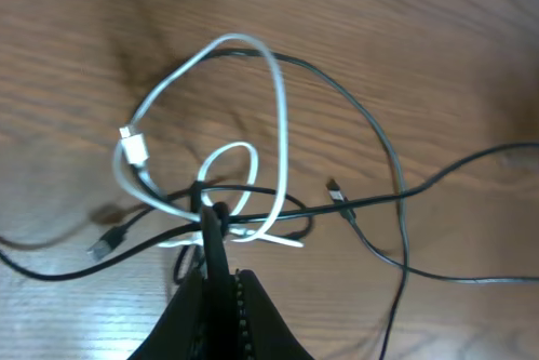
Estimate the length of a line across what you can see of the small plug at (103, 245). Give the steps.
True span ~ 3.6 cm
Edges: (92, 257), (124, 227)
Apparent span = sqrt((124 - 92)**2 + (257 - 227)**2) = 44 px
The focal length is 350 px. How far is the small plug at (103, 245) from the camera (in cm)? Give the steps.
Depth = focal length * true span / apparent span = 350 * 3.6 / 44 = 28.6 cm
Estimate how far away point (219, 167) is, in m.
0.324
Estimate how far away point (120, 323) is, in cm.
30.0
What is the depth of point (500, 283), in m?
0.462
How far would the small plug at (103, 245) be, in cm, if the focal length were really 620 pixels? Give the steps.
Depth = focal length * true span / apparent span = 620 * 3.6 / 44 = 50.7 cm
